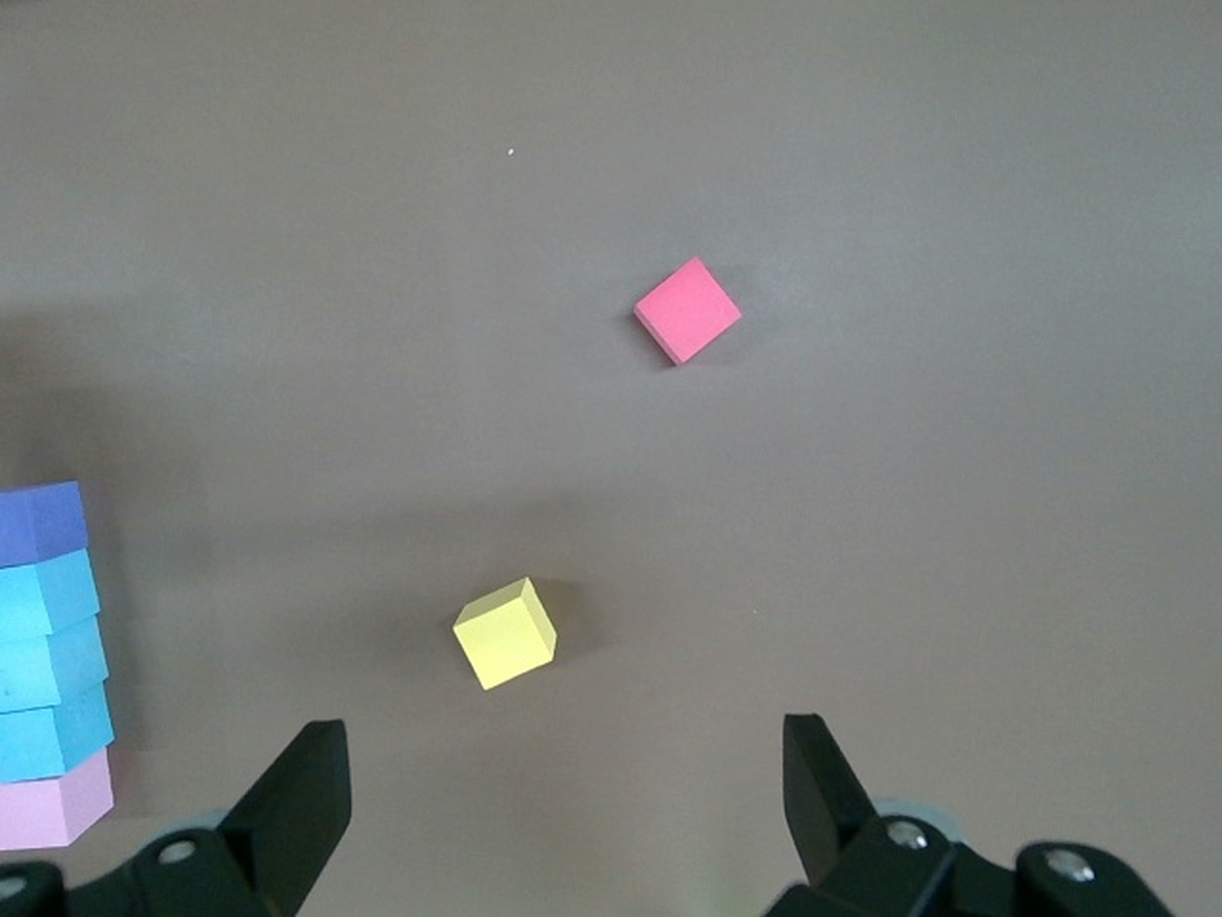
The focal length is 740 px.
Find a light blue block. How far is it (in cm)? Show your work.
Pixel: (44, 669)
Endpoints: (40, 636), (59, 702)
Span in the image = √((59 − 40)² + (702 − 636)²) = 69 px
True span ≈ 5.8 cm
Depth = focal length × true span / span in the image = 740 × 5.8 / 69 = 62.2 cm
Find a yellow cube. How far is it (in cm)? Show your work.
Pixel: (506, 635)
Endpoints: (466, 654), (544, 615)
Span in the image = √((544 − 466)² + (654 − 615)²) = 87 px
True span ≈ 7.1 cm
Depth = focal length × true span / span in the image = 740 × 7.1 / 87 = 60.4 cm
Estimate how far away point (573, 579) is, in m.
0.652
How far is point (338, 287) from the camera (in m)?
0.625
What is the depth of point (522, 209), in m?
0.617
